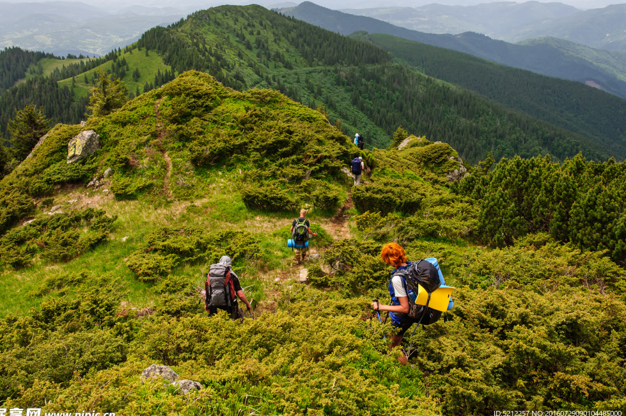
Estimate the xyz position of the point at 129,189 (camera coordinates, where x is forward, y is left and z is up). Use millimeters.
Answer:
(14519, 8868, 911)

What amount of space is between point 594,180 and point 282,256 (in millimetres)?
12470

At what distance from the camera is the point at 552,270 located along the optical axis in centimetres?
835

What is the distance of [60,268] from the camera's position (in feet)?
36.2

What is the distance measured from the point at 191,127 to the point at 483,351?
1815cm

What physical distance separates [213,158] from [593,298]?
16206 millimetres

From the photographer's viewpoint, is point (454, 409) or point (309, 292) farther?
point (309, 292)

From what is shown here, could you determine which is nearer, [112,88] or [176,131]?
[176,131]

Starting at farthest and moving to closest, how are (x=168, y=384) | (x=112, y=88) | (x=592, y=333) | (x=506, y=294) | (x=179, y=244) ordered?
(x=112, y=88) > (x=179, y=244) > (x=506, y=294) > (x=592, y=333) > (x=168, y=384)

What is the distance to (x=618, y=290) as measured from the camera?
7.86m

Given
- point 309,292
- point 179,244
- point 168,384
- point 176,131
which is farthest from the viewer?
point 176,131

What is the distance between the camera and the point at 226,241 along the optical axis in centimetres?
1176

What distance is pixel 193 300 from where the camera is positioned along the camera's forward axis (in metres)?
7.87

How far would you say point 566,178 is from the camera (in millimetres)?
11183

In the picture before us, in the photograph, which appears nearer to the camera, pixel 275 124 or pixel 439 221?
pixel 439 221

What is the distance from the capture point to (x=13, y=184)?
1515 centimetres

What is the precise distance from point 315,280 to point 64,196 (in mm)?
13857

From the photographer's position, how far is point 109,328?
6847 mm

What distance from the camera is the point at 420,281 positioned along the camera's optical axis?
200 inches

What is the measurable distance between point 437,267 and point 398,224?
7036mm

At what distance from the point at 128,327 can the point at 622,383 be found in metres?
9.01

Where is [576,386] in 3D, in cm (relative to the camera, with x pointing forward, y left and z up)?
(457, -390, -264)

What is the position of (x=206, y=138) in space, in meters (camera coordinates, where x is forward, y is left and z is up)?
(17.52, 6.16, 4.02)
